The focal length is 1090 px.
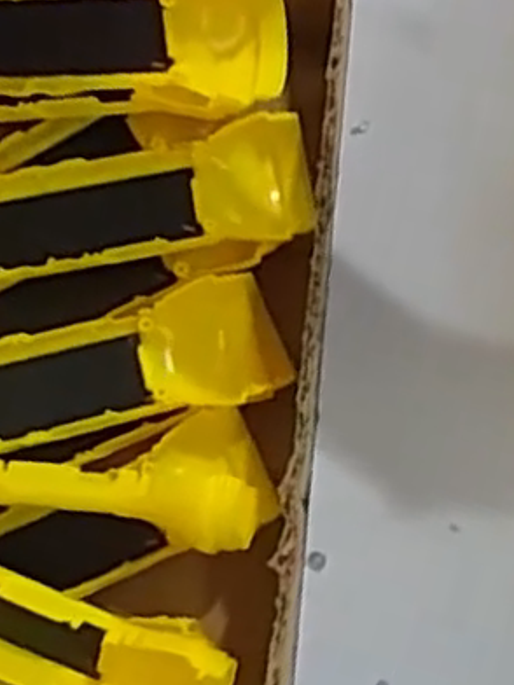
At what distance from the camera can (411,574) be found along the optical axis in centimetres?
40.4

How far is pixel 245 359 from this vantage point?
445 millimetres

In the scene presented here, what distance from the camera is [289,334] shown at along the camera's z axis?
0.46 metres

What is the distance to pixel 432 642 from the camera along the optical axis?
395 millimetres

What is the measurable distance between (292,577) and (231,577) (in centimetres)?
7.1

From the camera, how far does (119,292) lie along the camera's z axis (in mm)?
469

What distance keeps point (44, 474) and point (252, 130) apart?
159mm

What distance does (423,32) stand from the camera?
0.47 meters

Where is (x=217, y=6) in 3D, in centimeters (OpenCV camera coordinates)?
(-1.4, -13.1, 43.4)

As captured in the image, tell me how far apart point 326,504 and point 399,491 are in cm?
2.8

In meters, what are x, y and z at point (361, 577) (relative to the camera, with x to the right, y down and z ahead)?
(0.039, 0.088, 0.406)

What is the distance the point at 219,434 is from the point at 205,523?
56 mm

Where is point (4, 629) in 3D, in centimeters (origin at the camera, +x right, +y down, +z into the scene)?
(-9.3, 10.7, 41.6)

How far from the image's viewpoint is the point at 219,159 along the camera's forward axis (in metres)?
0.45

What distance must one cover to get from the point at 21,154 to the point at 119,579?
0.598 feet

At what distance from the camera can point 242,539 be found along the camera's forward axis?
1.307 ft

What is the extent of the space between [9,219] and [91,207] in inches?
1.31

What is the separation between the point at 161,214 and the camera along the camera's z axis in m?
0.46
